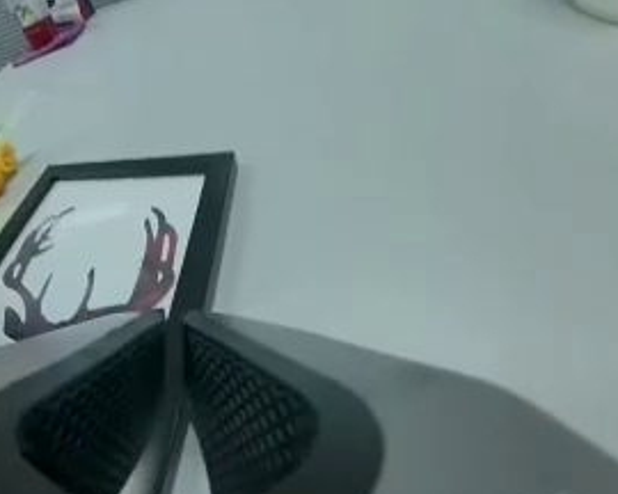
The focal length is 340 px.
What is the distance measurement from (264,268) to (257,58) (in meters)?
0.245

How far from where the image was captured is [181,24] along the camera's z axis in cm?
42.0

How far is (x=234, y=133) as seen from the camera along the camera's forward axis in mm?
239

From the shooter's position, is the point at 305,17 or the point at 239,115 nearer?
the point at 239,115

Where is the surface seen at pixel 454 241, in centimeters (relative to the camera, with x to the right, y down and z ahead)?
(7.1, -0.1, 17.9)

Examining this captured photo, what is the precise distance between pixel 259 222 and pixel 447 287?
96mm

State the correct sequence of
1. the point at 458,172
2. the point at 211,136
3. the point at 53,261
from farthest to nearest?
1. the point at 211,136
2. the point at 458,172
3. the point at 53,261

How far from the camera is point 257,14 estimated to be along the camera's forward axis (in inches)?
15.70

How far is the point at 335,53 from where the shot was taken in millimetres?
302

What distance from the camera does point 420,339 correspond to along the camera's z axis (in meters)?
0.153

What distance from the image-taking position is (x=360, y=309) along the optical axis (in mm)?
161

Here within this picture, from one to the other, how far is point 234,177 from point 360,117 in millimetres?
104

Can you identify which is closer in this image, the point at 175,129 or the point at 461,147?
the point at 461,147

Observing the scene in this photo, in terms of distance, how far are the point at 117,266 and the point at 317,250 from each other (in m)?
0.096

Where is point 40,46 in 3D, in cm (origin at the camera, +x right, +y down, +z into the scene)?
(-48.5, -36.3, 43.4)

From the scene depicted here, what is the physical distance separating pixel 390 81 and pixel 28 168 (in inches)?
12.62

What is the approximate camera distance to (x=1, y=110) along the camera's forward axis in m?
0.309

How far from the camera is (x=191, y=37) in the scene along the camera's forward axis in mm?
376

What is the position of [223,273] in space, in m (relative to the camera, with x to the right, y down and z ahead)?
(-0.040, 0.013, 0.165)

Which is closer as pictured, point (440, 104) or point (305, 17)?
point (440, 104)

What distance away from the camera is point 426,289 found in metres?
0.166

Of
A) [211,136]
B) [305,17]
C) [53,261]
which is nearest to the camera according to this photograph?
[53,261]

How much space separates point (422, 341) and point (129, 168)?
0.172 meters
